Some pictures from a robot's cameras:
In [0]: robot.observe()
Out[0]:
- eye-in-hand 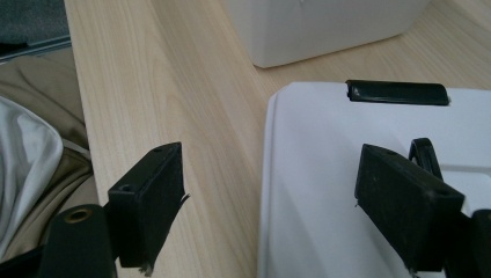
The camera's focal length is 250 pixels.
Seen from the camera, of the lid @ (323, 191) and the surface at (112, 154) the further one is the surface at (112, 154).
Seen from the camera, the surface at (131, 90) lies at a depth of 8.4 inches.
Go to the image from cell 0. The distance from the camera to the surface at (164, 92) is 8.4 inches.
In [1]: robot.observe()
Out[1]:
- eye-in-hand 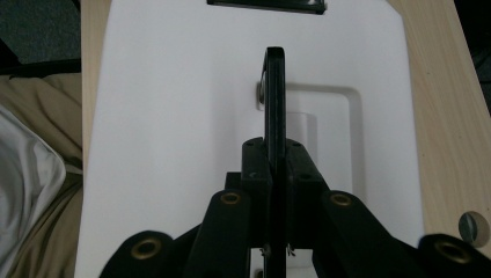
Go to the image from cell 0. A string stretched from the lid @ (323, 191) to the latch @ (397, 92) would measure 3.6 inches.
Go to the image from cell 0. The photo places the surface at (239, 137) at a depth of 7.6 inches.
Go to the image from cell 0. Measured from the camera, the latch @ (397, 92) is 6.9 inches away.
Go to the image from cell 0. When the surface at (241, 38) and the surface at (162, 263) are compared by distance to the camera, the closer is the surface at (162, 263).
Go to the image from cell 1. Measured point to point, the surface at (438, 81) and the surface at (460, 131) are 3.3 inches apart.
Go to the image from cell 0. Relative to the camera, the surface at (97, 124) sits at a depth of 7.9 inches.
